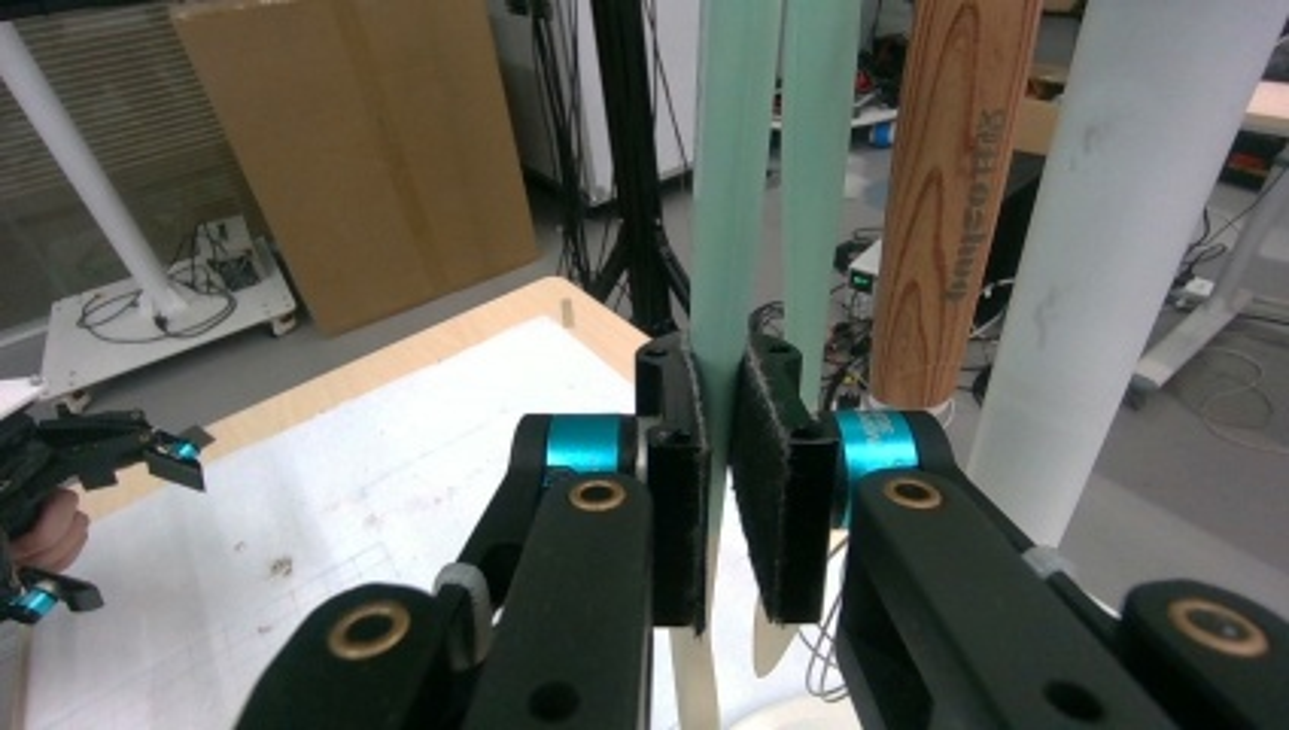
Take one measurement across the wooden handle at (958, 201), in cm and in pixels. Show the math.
Real size ≈ 2.1 cm
Edge pixels: (890, 188), (997, 209)
Apparent size = √((997 - 890)² + (209 - 188)²) = 109 px
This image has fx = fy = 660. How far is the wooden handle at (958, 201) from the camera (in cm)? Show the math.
Depth = focal length · real size / apparent size = 660 · 2.1 / 109 = 12.7 cm
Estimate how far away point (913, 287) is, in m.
0.142
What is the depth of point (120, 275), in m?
2.326
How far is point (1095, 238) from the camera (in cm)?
8.9
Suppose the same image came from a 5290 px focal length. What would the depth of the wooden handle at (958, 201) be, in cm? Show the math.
Depth = focal length · real size / apparent size = 5290 · 2.1 / 109 = 101.9 cm
